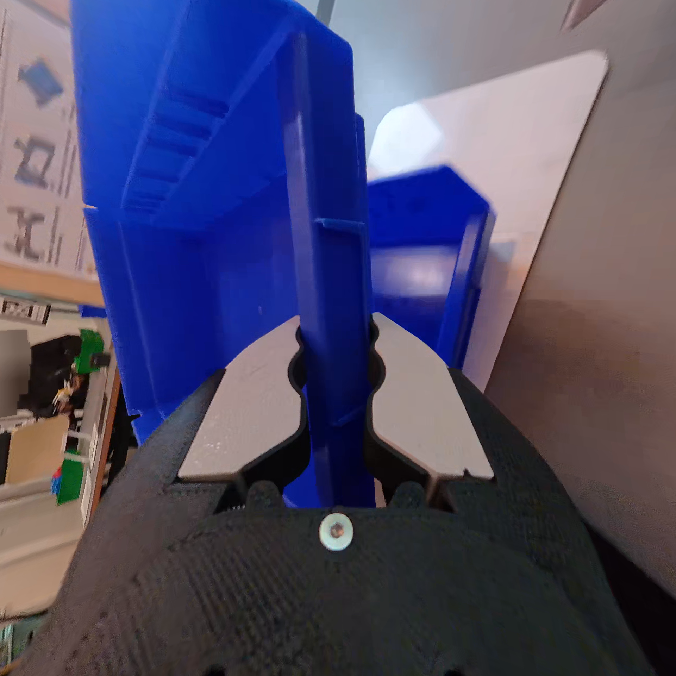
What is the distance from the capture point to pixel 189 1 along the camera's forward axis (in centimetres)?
8.7

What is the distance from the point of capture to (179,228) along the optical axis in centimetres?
30.7

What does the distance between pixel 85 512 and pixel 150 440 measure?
7.684 feet

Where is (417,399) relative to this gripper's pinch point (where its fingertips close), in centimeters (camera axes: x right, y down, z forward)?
(2.4, 2.7, -6.2)

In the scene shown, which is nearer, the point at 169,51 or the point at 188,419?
the point at 188,419

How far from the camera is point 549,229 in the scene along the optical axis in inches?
9.45

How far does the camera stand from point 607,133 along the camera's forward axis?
0.220m

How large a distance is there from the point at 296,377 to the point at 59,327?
3.555 m

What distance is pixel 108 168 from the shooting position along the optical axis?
200 mm

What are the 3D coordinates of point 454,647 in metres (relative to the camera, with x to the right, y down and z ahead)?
(0.016, 0.042, 0.038)

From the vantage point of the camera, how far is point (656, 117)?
0.203 metres

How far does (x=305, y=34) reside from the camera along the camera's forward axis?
90 mm

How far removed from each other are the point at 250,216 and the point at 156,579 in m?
0.235

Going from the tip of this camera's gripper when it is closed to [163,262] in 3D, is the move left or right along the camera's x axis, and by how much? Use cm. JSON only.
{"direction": "left", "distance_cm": 18.7}

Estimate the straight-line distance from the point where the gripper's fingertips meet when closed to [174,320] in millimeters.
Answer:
251

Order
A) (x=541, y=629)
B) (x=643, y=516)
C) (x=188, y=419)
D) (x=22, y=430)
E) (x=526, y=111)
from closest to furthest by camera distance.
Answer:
(x=541, y=629)
(x=188, y=419)
(x=643, y=516)
(x=526, y=111)
(x=22, y=430)

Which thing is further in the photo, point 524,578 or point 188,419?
point 188,419

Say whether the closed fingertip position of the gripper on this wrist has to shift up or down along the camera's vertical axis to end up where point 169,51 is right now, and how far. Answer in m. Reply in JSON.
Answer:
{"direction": "up", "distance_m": 0.098}

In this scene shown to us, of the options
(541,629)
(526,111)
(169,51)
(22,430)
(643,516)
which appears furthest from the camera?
(22,430)

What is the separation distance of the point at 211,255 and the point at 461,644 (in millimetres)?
339

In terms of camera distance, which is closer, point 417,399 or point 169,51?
point 417,399

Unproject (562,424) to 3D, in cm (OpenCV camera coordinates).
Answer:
(17.7, 6.8, 22.3)

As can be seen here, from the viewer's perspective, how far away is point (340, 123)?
0.102 m

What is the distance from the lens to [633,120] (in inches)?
8.30

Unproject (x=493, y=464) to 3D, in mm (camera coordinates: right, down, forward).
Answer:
(36, 29, 65)

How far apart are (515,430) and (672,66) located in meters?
0.314
